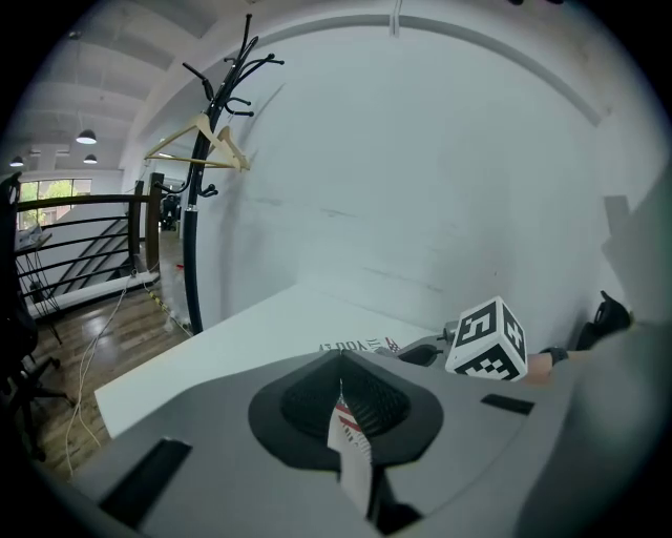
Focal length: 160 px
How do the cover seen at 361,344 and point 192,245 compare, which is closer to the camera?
cover seen at 361,344
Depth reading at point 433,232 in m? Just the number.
0.440
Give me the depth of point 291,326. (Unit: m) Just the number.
0.358
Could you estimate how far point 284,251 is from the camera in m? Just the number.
0.587
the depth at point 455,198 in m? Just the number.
0.402
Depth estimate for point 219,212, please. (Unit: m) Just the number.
0.650
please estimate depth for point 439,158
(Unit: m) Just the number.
0.389
